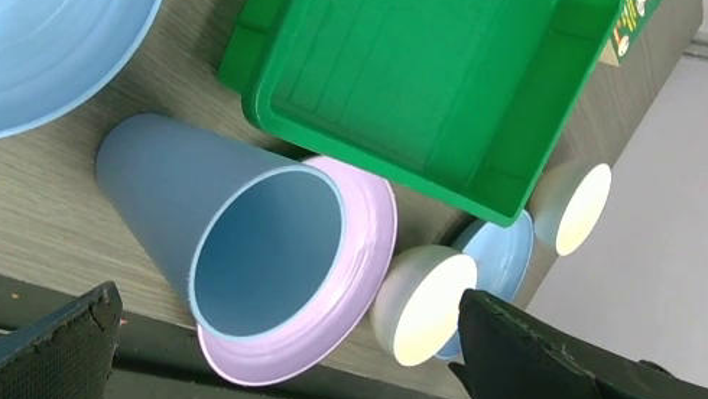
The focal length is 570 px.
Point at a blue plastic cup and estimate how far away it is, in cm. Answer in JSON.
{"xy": [240, 224], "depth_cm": 31.4}
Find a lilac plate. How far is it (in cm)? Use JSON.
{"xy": [269, 359], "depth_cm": 47.2}
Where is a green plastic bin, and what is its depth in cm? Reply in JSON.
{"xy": [426, 19], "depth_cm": 44.5}
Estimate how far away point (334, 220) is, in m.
0.277
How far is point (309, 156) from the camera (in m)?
0.426
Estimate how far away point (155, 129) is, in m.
0.294
